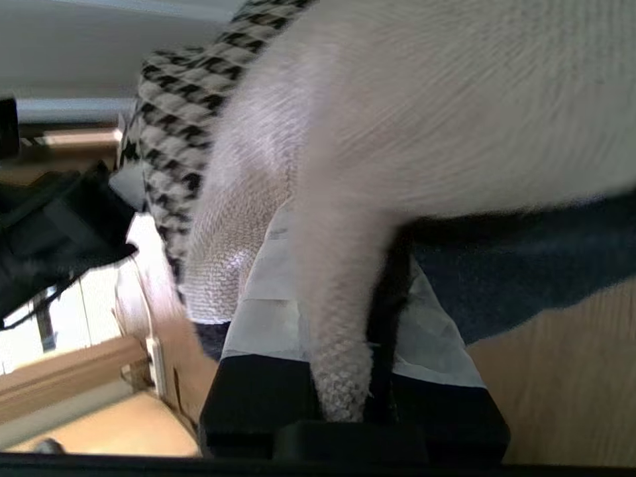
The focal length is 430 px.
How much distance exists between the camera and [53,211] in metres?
0.275

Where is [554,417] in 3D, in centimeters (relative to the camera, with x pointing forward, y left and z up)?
(47.6, -25.3, -19.2)

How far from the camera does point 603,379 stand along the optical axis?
43.4 centimetres

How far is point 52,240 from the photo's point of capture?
285mm

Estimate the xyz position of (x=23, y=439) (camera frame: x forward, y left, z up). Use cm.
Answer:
(129.0, 92.9, -63.5)

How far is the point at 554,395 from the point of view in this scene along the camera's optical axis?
47.3 centimetres

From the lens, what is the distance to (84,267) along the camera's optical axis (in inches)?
11.72

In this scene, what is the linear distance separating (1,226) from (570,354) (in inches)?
20.49

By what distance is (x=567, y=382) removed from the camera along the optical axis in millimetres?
460

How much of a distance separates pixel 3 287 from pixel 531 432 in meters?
0.543

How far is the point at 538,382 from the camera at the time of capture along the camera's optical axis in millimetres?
484

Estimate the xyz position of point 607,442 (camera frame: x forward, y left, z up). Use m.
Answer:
(0.442, -0.285, -0.202)

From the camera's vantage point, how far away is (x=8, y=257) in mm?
284

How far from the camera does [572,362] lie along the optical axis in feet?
1.489

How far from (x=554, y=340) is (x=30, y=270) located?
0.489 metres
